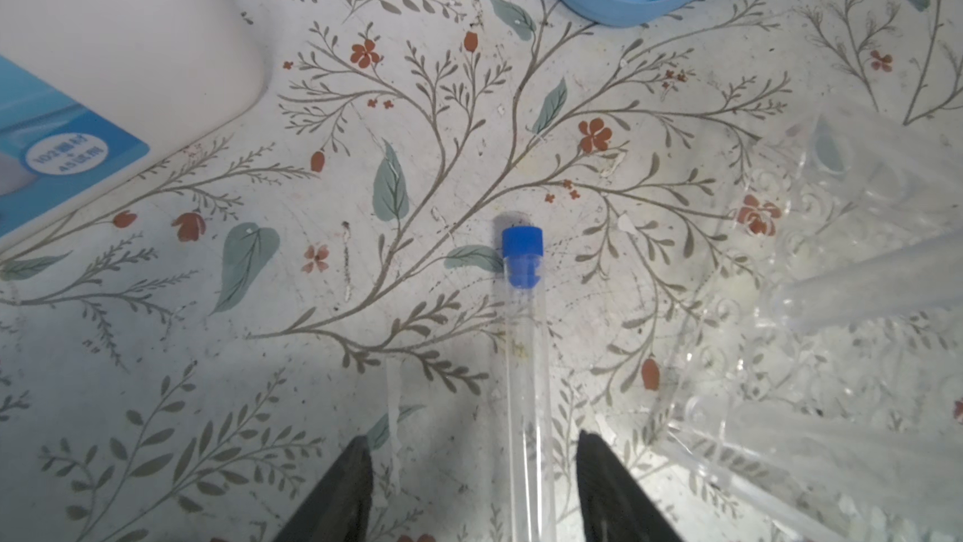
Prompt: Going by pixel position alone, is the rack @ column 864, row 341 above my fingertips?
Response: Yes.

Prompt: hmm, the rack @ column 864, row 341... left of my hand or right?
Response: right

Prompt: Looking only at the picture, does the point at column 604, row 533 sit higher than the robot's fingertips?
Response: No.

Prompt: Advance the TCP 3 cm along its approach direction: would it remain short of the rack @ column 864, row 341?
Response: Yes.

